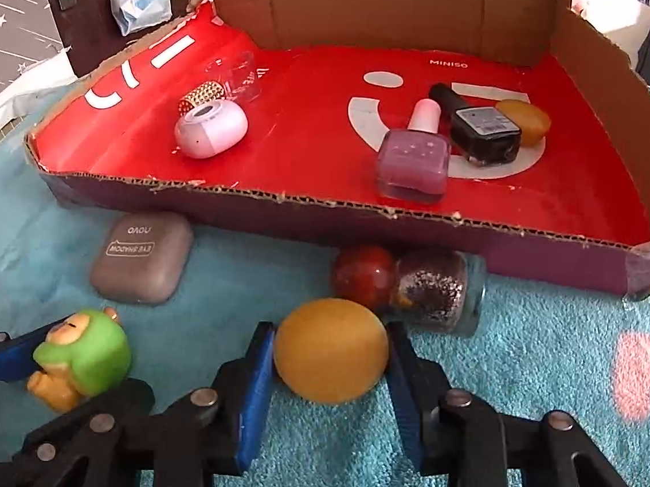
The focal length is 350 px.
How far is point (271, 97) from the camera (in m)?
0.255
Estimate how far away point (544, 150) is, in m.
0.186
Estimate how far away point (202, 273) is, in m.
0.154
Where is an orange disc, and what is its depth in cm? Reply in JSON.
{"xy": [331, 350], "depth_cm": 10.5}
